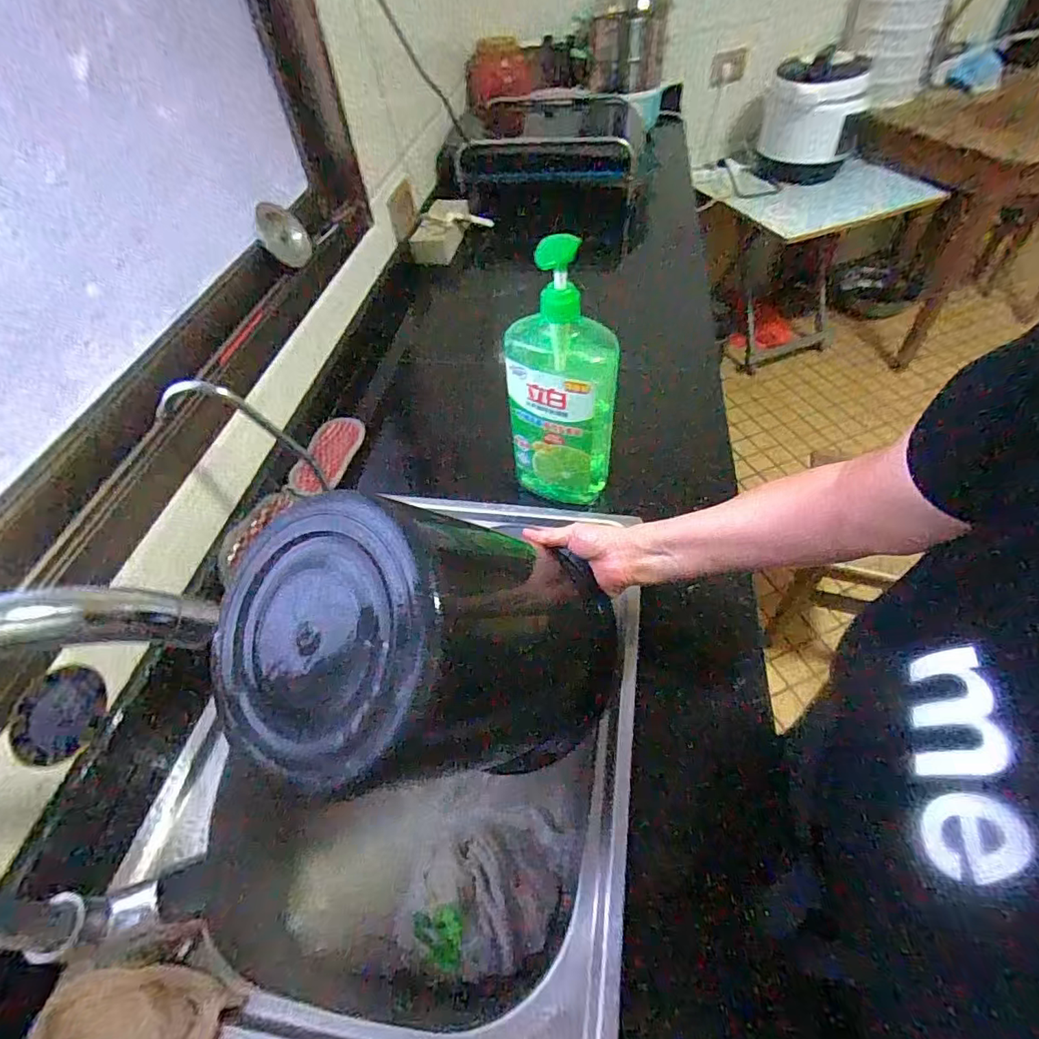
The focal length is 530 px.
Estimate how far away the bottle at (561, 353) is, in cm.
56.8
